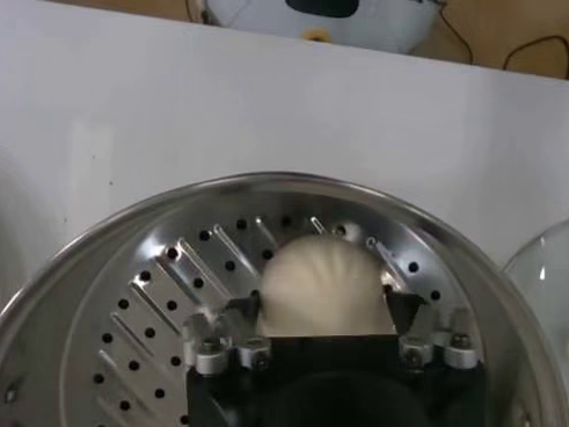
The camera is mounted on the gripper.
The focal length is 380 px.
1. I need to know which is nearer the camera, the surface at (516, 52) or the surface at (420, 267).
surface at (420, 267)
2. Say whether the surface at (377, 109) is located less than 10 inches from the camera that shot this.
No
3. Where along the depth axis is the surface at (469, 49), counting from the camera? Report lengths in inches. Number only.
42.5
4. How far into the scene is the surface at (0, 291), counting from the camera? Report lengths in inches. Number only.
15.9
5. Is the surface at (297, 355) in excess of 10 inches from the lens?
No
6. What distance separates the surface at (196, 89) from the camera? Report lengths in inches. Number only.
15.1
